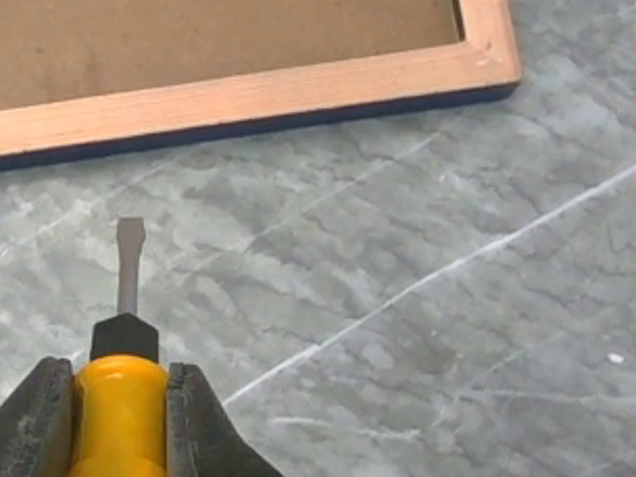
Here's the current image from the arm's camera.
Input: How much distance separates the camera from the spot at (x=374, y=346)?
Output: about 293 mm
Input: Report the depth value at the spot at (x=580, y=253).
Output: about 306 mm
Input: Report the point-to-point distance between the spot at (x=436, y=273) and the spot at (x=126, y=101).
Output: about 113 mm
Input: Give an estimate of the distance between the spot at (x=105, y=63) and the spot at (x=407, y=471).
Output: about 161 mm
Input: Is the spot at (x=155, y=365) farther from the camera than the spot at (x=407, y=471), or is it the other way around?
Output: the spot at (x=407, y=471)
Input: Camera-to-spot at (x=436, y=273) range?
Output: about 300 mm
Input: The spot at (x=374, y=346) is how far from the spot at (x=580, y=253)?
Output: about 72 mm
